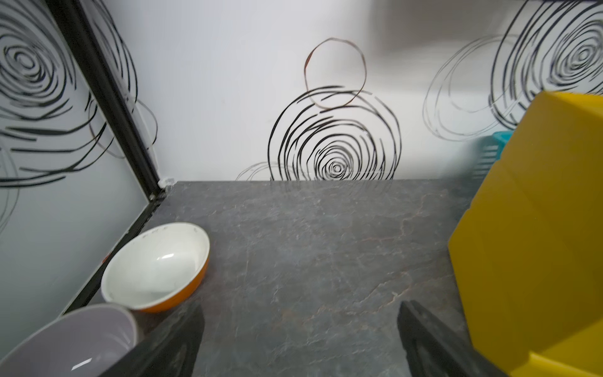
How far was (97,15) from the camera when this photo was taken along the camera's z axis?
1.154 ft

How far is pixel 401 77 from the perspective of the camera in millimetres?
419

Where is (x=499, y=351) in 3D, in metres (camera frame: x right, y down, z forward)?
(0.192, 0.144, 0.201)

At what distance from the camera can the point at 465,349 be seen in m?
0.064

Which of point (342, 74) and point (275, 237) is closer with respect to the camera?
point (275, 237)

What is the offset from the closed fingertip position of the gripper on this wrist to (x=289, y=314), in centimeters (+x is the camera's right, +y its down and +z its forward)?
(-1.2, 9.8, 17.5)

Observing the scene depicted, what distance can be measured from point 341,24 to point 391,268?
1.288 feet

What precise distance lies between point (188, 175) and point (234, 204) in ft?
0.552

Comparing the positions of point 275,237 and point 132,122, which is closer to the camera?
point 275,237

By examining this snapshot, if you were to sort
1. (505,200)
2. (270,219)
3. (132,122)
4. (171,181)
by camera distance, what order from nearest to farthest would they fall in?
(505,200)
(270,219)
(132,122)
(171,181)

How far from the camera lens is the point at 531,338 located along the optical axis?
17.0 cm

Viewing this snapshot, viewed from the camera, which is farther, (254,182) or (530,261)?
(254,182)

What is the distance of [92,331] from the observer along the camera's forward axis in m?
0.205

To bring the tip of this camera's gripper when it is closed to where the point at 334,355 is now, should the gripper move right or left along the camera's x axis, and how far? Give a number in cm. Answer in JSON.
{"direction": "right", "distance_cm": 4.0}

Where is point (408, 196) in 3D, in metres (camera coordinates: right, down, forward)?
(0.234, 0.012, 0.452)

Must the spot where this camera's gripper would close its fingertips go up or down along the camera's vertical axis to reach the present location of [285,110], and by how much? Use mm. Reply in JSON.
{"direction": "up", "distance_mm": 207}

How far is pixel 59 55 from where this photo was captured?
1.069 feet

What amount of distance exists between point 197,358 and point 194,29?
1.515 ft

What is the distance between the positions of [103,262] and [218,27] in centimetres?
44.0

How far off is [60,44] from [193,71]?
18.5 centimetres

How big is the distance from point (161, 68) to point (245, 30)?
0.174 meters

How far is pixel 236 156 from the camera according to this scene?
491 mm

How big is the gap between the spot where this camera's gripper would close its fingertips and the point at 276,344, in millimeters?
191

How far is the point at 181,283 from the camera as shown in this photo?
28.8 centimetres

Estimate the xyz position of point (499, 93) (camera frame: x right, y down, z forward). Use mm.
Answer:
(419, -189, 440)

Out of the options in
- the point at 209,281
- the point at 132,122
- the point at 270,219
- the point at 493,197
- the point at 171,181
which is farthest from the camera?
the point at 171,181

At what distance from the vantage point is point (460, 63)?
1.341 feet
